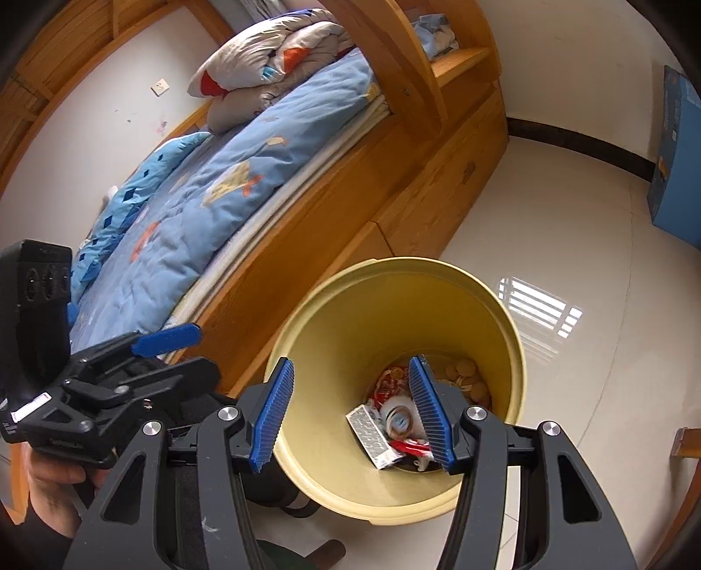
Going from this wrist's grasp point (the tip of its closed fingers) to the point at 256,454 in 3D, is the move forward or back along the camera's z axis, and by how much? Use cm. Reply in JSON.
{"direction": "back", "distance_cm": 6.4}

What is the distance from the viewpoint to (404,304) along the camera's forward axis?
359 mm

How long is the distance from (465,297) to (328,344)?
200 millimetres

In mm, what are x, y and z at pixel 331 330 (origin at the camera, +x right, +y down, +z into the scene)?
(-25, 50, 370)

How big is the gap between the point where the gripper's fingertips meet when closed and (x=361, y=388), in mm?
373

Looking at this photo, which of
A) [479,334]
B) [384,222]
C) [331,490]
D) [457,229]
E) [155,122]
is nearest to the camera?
[331,490]

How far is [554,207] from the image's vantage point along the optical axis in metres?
0.53

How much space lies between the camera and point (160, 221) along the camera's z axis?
1.657 ft

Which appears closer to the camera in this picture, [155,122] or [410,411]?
[410,411]

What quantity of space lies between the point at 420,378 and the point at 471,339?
10.70 inches

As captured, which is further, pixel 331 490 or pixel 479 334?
pixel 479 334

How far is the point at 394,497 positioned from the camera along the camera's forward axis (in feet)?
0.74

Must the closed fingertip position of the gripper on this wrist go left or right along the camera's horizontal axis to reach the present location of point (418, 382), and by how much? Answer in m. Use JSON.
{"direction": "right", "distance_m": 0.027}

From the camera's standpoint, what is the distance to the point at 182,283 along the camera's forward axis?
311 mm

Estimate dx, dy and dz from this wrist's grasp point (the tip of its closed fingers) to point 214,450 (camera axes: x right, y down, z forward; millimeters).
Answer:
(-39, 7, -70)

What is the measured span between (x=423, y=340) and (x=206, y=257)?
36.2 cm

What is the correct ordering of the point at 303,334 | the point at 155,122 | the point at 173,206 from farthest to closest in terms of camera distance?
the point at 155,122 → the point at 173,206 → the point at 303,334

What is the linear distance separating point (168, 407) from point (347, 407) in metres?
0.38

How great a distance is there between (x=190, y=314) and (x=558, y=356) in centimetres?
61.1

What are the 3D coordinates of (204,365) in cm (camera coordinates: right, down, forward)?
(-6.8, 3.3, 10.9)

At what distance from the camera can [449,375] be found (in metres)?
0.42

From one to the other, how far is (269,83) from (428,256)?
634 millimetres

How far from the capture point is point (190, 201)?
0.42 metres

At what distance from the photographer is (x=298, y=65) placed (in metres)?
0.56

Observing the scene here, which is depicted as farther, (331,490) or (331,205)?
(331,205)

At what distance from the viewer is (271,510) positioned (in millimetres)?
447

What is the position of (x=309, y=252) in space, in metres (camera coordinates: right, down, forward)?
(-0.057, -0.059, 0.378)
